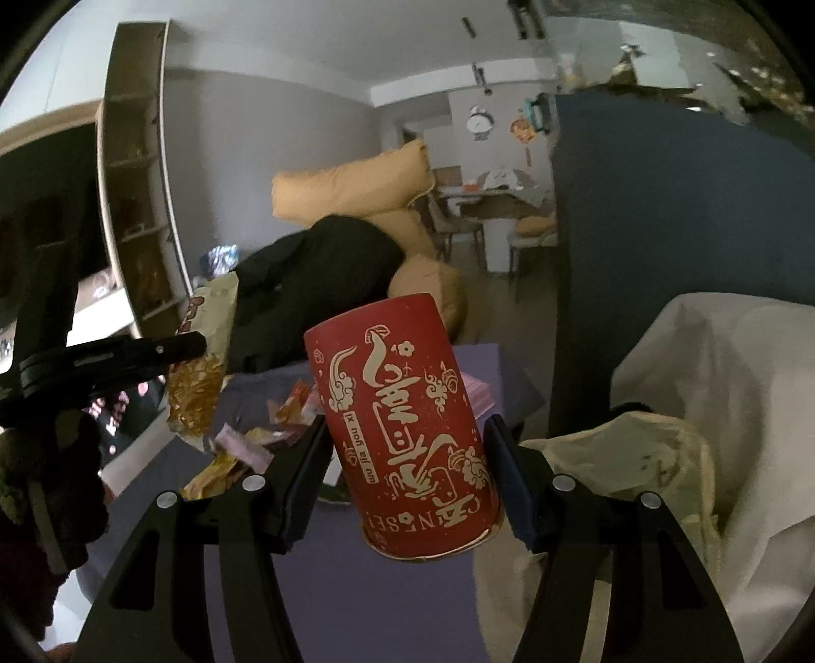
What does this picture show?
A black gripper holding an upside-down red cup with gold Chinese-style designs in a living room, while another gripper on the left holds a snack packet.
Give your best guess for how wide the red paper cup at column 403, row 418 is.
roughly 4.7cm
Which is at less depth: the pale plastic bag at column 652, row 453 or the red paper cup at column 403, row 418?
the red paper cup
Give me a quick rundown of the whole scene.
A black gripper holds a red cup with gold Chinese-style decoration, upside down, in a living room. Behind it, a purple-grey surface holds a pile of colorful wrappers, and a second black gripper on the left holds a snack packet. Further back are yellow-tan cushions with a dark cloth over them, a shelf unit and a dining area, with pale fabric and an open bag on the right.
